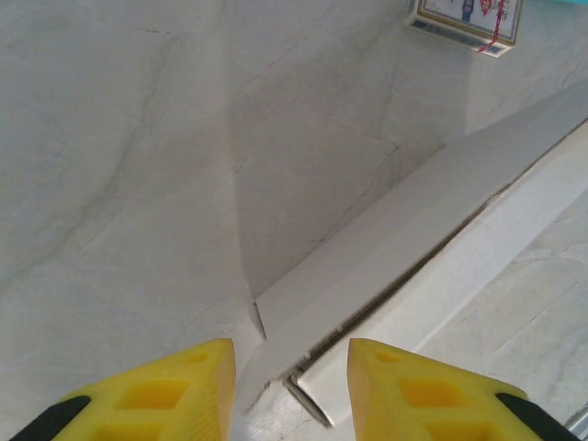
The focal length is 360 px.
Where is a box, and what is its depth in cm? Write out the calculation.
Location: (482, 25)
Opposite edges: (412, 28), (517, 28)
Apparent size = 517 − 412 = 105 px
Physical size ≈ 8.4 cm
Distance from the camera = focal length × physical size ÷ apparent size = 360 × 8.4 ÷ 105 = 28.8 cm
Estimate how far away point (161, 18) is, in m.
0.255
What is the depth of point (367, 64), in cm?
28.3
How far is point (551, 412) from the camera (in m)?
0.304
